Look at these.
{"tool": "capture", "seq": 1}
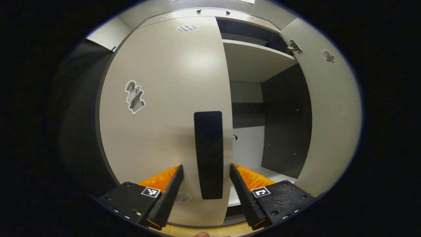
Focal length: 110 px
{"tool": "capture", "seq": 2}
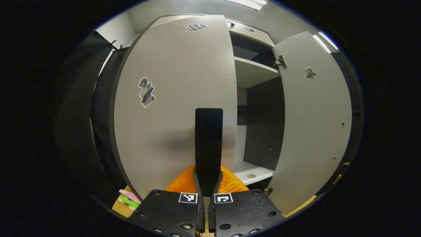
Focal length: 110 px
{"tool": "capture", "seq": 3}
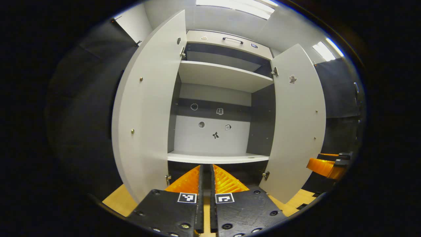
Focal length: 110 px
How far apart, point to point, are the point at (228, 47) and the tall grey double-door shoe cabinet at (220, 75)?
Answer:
16.9 cm.
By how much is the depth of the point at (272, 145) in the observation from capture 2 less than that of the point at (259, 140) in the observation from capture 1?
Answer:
9.4 cm.
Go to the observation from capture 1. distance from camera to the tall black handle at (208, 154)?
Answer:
11.9 cm.
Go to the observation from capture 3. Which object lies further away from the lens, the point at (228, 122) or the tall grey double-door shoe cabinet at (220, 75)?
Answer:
The point at (228, 122).
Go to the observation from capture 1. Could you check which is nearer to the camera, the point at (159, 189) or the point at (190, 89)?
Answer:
The point at (159, 189).
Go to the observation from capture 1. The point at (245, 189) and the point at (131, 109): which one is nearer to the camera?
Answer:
The point at (245, 189).
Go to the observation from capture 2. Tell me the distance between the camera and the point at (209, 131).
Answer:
11.2 cm.
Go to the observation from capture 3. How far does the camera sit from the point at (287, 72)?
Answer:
30.3 cm.
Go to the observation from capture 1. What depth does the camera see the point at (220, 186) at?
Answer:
12.1 cm.
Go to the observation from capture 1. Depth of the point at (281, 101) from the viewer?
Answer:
29.6 cm.
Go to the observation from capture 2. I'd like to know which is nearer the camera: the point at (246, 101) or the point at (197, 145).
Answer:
The point at (197, 145).
